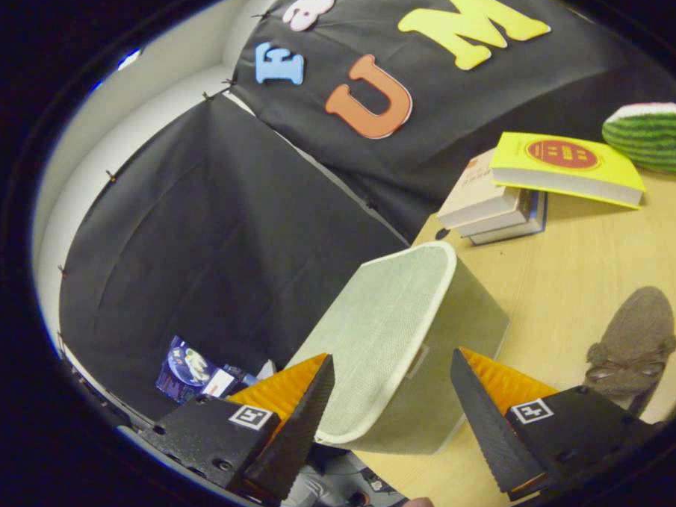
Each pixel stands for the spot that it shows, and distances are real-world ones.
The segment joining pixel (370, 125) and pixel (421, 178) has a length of 27.3 centimetres.
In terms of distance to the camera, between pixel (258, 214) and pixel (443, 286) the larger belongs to pixel (258, 214).
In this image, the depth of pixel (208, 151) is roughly 105.8 centimetres.
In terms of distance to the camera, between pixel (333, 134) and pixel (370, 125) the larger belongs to pixel (333, 134).
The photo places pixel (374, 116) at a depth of 67.1 centimetres.
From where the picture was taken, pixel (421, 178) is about 74.9 centimetres away.
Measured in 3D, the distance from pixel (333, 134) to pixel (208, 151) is 71.0 centimetres.
